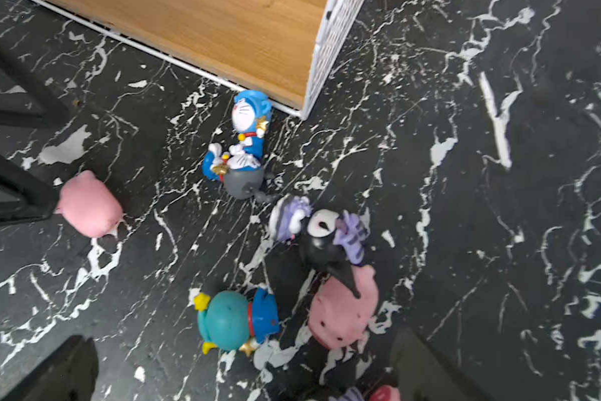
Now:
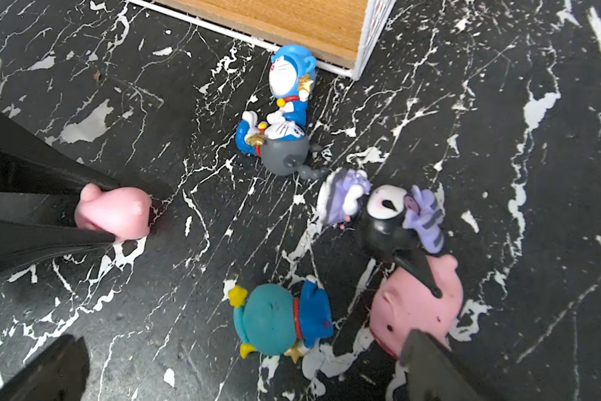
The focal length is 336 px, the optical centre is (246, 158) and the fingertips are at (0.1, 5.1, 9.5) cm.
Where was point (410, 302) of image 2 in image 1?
[339, 303]
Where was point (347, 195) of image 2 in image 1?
[293, 217]
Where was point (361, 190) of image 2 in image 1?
[303, 213]
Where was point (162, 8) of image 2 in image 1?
[138, 44]
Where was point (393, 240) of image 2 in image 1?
[327, 253]
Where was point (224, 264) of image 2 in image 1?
[190, 274]
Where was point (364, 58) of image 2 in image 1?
[311, 101]
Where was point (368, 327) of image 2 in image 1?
[307, 325]
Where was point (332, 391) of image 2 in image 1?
[278, 378]
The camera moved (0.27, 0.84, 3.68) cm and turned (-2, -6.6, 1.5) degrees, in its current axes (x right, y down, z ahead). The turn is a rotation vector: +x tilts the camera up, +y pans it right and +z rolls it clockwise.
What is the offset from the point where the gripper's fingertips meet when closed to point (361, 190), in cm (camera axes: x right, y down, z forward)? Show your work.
In image 1: (303, 213)
Lens distortion: small, but non-square pixels can throw off triangulation
Depth ≈ 16.7 cm
Right of the camera = (x - centre x) · depth / focal length = (361 - 246) · 16.7 / 336 = 5.7 cm
Down from the camera = (y - centre y) · depth / focal length = (190 - 158) · 16.7 / 336 = 1.6 cm
Offset = (right, down, depth) - fingertips = (5.7, 1.6, 16.7) - (0.1, 5.1, 9.5) = (5.6, -3.5, 7.2) cm
If I closed now, would that point be between the fingertips? no
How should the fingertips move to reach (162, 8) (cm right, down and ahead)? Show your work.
In image 1: (138, 44)
Lens distortion: small, but non-square pixels can throw off triangulation
Depth ≈ 26.6 cm
Right of the camera ≈ -6.6 cm
Down from the camera ≈ -11.0 cm
Offset = (right, down, depth) - fingertips = (-6.6, -11.0, 26.6) - (0.1, 5.1, 9.5) = (-6.7, -16.1, 17.1) cm
If I closed now, would that point be between the fingertips? no
